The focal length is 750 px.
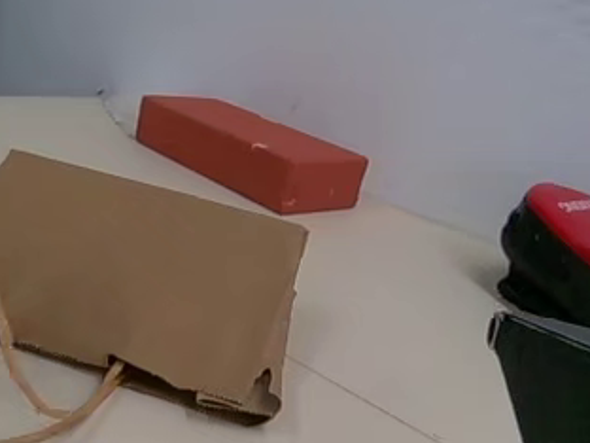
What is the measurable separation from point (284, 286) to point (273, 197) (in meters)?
0.317

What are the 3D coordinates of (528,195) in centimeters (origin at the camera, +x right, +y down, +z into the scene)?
(18.4, -1.9, 63.4)

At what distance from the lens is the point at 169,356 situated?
1.108 feet

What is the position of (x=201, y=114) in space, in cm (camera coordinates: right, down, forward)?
(-9.6, -10.8, 76.6)

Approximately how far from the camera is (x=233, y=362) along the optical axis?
341 millimetres

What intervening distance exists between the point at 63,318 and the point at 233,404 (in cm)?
9.2

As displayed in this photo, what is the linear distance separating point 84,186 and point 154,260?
0.070 meters

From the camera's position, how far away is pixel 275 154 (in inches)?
26.94

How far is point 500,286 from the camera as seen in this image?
2.041ft

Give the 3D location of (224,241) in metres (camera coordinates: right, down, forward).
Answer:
(-0.038, 0.011, 0.394)

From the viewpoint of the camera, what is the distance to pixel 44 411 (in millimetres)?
300

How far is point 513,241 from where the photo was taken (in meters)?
0.612

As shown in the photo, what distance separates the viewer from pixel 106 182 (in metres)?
0.416

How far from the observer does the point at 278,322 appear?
14.22 inches

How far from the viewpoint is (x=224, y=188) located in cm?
72.3
